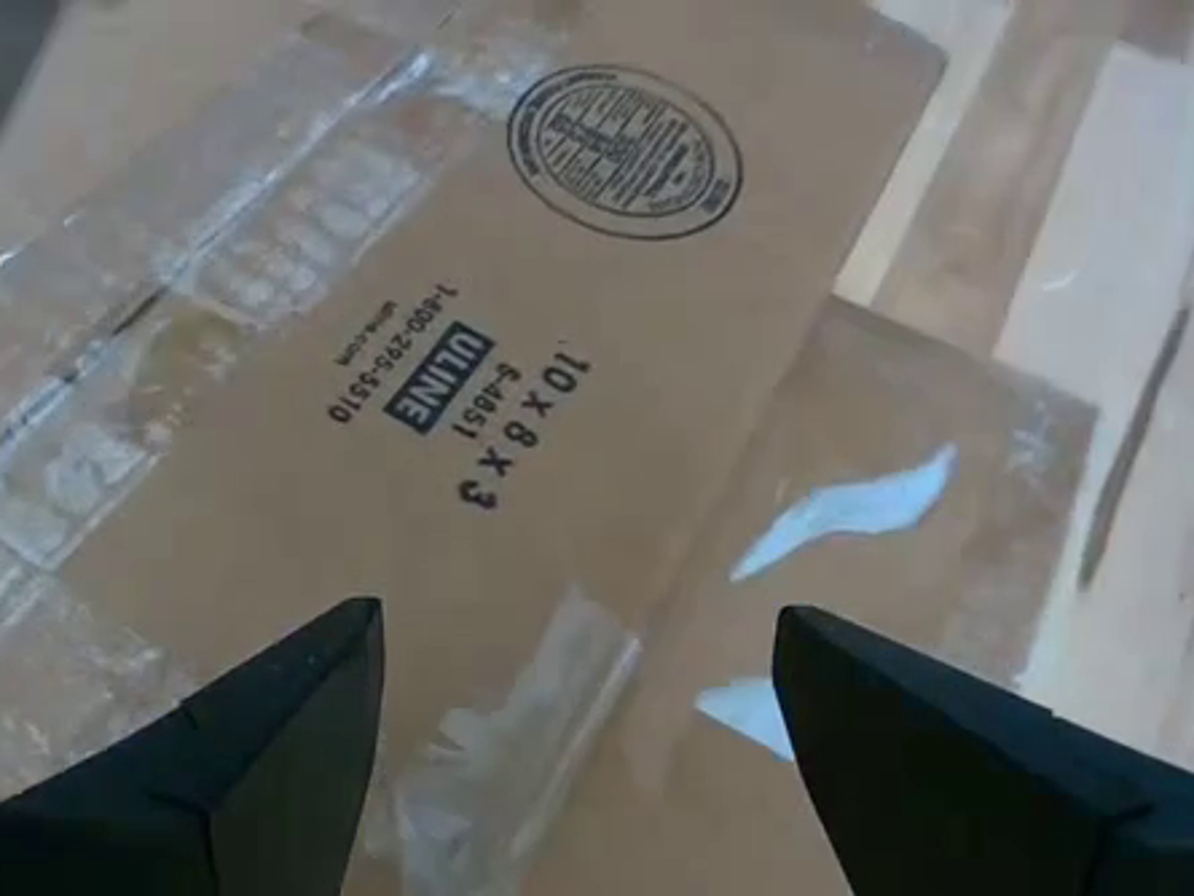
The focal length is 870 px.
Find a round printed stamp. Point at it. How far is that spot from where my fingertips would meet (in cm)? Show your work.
Where the fingertips would meet: at (560, 643), depth ≈ 11.0 cm
Round printed stamp: at (623, 151), depth ≈ 19.6 cm
Ahead = object depth - fingertip depth = 19.6 - 11.0 = 8.6 cm
Right of the fingertips ≈ 2.2 cm
Down from the fingertips ≈ -9.6 cm
Total distance = √(ahead² + right² + down²) = √(8.6² + 2.2² + (-9.6)²) = 13.1 cm
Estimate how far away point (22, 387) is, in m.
0.156
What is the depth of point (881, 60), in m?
0.215
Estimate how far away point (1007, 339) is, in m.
0.289
